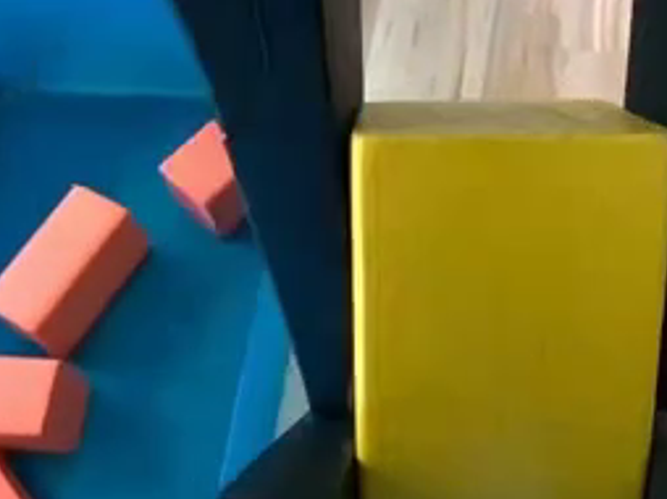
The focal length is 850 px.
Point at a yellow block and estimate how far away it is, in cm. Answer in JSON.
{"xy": [513, 193], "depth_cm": 7.6}
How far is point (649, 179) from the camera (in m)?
0.08
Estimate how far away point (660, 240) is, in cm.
7.8
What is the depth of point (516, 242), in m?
0.08
